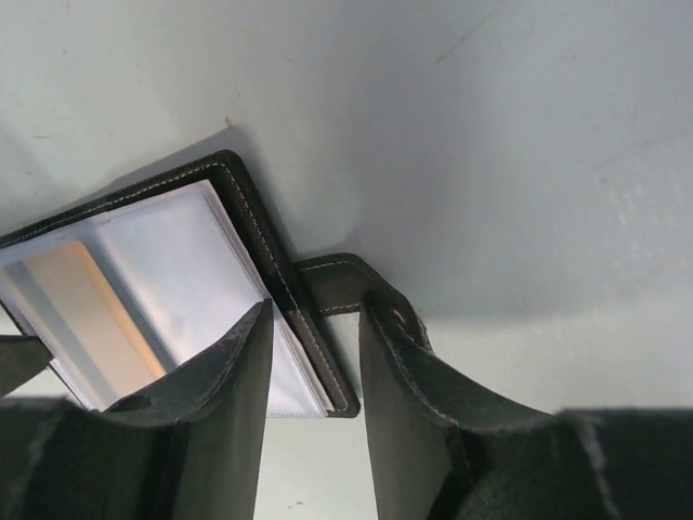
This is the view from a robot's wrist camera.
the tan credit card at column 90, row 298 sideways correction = left: 0.089 metres
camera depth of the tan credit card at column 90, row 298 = 0.183 metres
